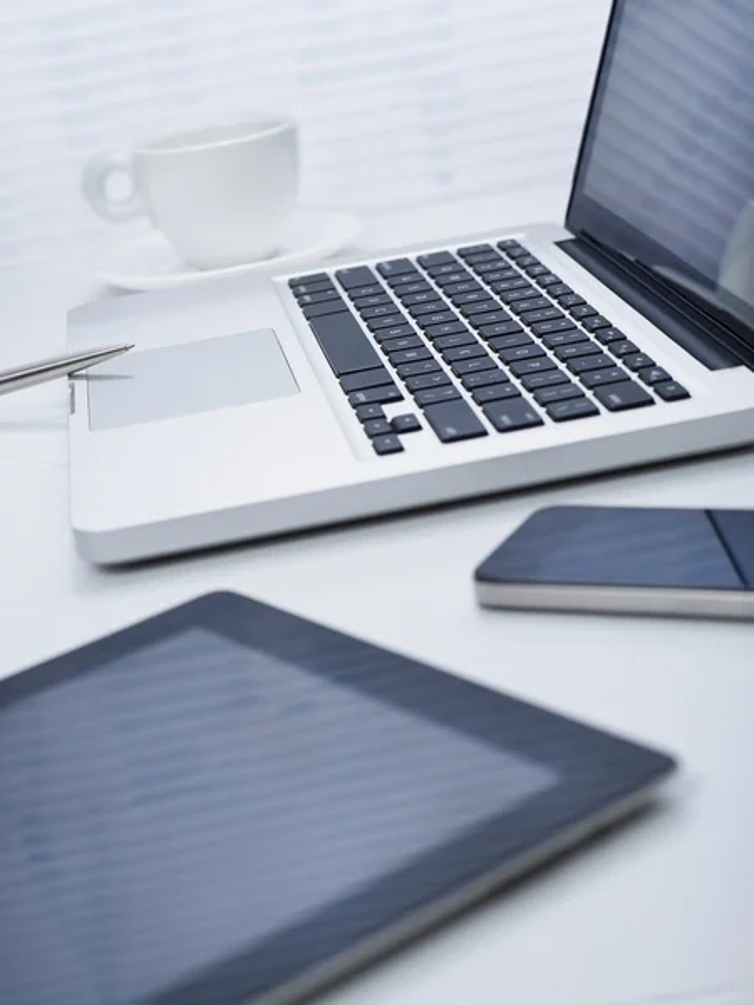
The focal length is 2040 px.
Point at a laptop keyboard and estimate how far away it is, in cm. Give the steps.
Pixel: (473, 347)
Edge pixels: (309, 320), (684, 387)
Apparent size = √((684 - 309)² + (387 - 320)²) = 381 px
Physical size ≈ 16.2 cm
Distance = focal length · physical size / apparent size = 2040 · 16.2 / 381 = 86.7 cm
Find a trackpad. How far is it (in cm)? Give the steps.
Pixel: (188, 379)
Edge pixels: (89, 399), (287, 360)
Apparent size = √((287 - 89)² + (399 - 360)²) = 202 px
Physical size ≈ 8.8 cm
Distance = focal length · physical size / apparent size = 2040 · 8.8 / 202 = 88.9 cm
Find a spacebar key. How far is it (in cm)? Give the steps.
Pixel: (344, 344)
Edge pixels: (320, 317), (369, 369)
Apparent size = √((369 - 320)² + (369 - 317)²) = 71 px
Physical size ≈ 3.1 cm
Distance = focal length · physical size / apparent size = 2040 · 3.1 / 71 = 89.1 cm
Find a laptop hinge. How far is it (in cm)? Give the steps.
Pixel: (661, 307)
Edge pixels: (567, 240), (753, 369)
Apparent size = √((753 - 567)² + (369 - 240)²) = 226 px
Physical size ≈ 9.8 cm
Distance = focal length · physical size / apparent size = 2040 · 9.8 / 226 = 88.5 cm
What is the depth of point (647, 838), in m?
0.606
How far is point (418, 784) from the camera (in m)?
0.616
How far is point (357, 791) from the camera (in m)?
0.617
